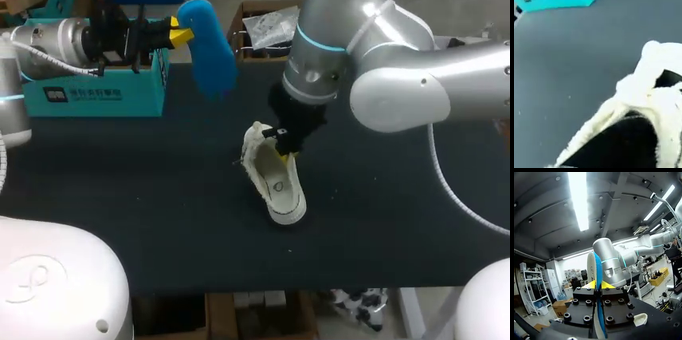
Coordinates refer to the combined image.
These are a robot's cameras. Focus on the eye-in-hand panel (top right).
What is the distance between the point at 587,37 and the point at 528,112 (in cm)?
17.8

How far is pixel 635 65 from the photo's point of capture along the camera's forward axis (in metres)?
0.24

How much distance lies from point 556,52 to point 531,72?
0.07 m

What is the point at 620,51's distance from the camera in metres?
0.26

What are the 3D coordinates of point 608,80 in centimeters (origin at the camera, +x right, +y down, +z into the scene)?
(1.6, -0.5, 25.1)

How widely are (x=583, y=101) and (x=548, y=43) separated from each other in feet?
0.64

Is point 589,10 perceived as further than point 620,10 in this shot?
Yes

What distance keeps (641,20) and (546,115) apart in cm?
22.4

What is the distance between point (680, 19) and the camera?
0.24 metres

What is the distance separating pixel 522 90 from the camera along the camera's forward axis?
0.36 metres

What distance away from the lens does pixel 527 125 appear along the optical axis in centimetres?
30.9

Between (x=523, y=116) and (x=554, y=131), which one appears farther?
(x=523, y=116)

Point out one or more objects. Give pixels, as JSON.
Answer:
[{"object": "shoe", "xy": [659, 137]}]

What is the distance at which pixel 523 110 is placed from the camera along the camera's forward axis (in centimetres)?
33.3

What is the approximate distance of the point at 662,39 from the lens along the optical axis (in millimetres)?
239

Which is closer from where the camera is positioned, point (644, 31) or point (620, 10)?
point (644, 31)

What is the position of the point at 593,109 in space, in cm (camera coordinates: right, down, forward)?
(-0.6, 3.6, 24.4)

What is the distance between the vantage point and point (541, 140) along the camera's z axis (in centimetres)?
27.7
